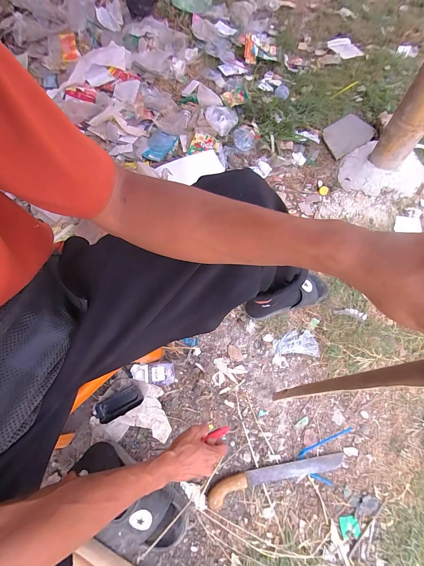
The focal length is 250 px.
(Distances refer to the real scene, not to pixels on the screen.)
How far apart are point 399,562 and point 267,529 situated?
0.280 meters

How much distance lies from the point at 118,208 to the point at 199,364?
523mm

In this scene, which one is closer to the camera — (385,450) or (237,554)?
(237,554)

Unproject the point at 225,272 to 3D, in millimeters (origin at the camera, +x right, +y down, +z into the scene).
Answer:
(15, -12, 284)

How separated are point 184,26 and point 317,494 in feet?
7.901

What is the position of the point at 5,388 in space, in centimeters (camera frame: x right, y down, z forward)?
(-23.0, 11.8, 27.6)

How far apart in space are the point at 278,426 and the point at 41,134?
0.689m

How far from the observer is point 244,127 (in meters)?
1.057

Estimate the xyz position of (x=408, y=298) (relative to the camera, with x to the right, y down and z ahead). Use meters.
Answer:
(0.112, 0.009, 0.141)

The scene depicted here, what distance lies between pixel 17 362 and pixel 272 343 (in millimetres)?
562

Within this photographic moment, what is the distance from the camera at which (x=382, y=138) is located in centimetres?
80.3

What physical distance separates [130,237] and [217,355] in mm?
498

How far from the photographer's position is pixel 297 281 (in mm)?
460

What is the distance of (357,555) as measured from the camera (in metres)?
0.527

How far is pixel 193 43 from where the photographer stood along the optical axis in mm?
1526

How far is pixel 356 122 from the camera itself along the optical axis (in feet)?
3.303

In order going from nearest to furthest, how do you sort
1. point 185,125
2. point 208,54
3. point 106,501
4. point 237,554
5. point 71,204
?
point 71,204 → point 106,501 → point 237,554 → point 185,125 → point 208,54

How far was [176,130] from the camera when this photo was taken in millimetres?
1071

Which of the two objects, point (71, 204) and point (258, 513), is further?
point (258, 513)

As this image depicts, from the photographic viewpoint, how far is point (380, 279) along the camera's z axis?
0.147 m

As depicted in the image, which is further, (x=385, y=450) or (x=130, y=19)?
(x=130, y=19)

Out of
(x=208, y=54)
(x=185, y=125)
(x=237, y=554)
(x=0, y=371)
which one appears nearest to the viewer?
(x=0, y=371)

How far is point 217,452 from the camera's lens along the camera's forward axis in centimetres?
45.6
